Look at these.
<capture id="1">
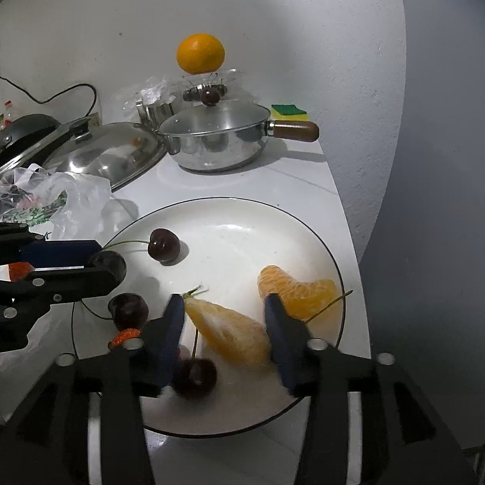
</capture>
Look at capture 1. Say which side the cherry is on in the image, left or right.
Left.

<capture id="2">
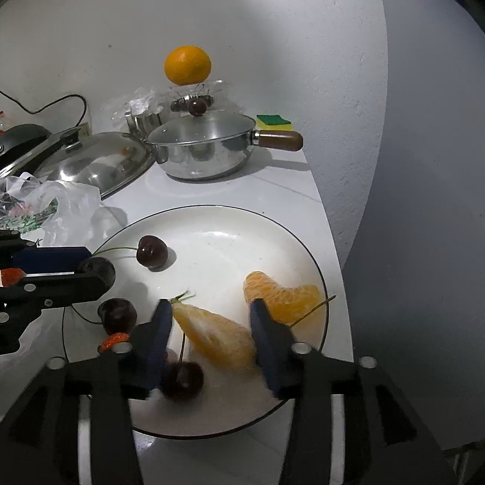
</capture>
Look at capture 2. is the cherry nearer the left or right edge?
Left.

